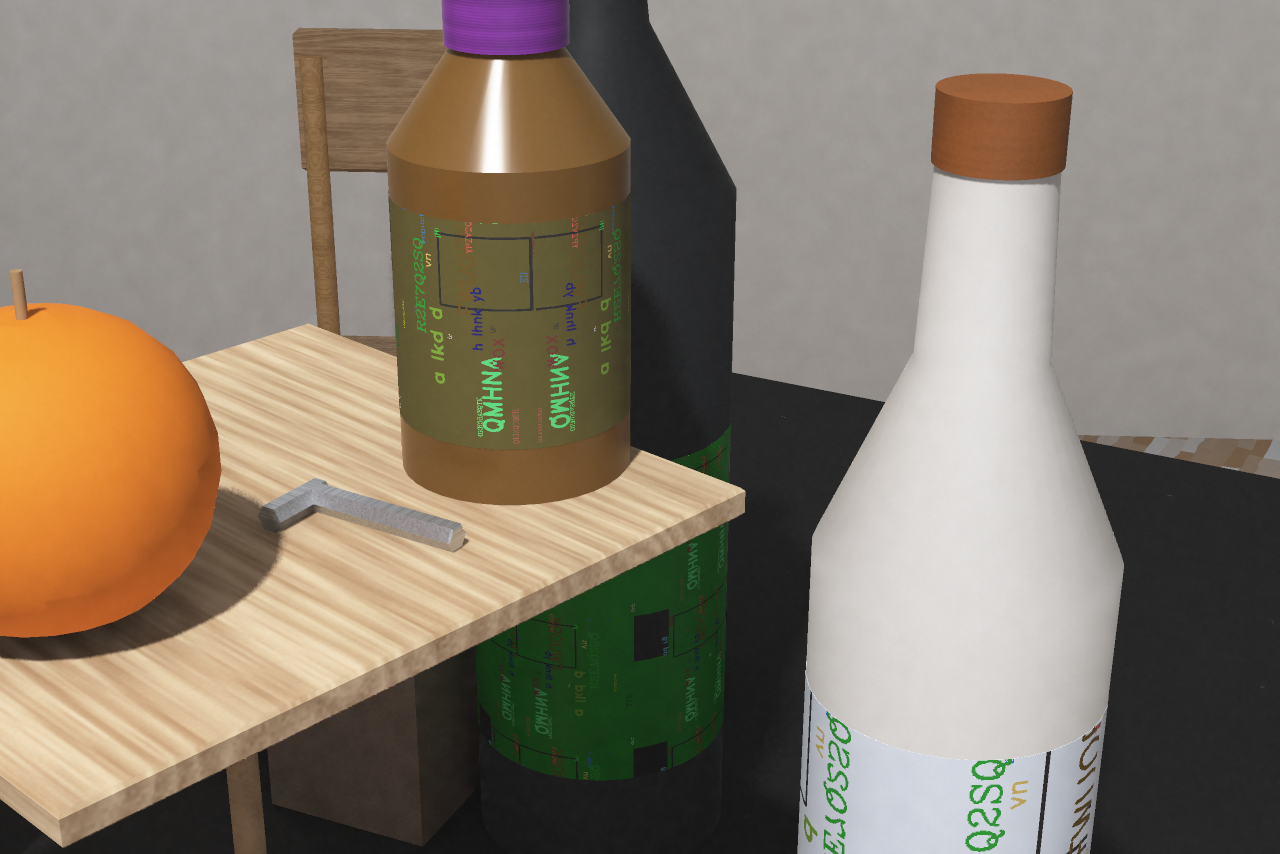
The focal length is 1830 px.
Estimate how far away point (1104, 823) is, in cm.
66.2
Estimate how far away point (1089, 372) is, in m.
3.166
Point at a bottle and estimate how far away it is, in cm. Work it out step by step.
Position in the image: (511, 264)
Opposite edges: (391, 252), (630, 252)
Apparent size = 630 - 391 = 239 px
True size ≈ 5.8 cm
Distance = focal length * true size / apparent size = 1830 * 5.8 / 239 = 44.4 cm
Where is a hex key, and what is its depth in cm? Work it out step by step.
Position in the image: (361, 514)
Opposite edges: (269, 502), (460, 523)
Apparent size = sqrt((460 - 269)^2 + (523 - 502)^2) = 192 px
True size ≈ 4.7 cm
Distance = focal length * true size / apparent size = 1830 * 4.7 / 192 = 44.8 cm
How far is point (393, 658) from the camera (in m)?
0.383
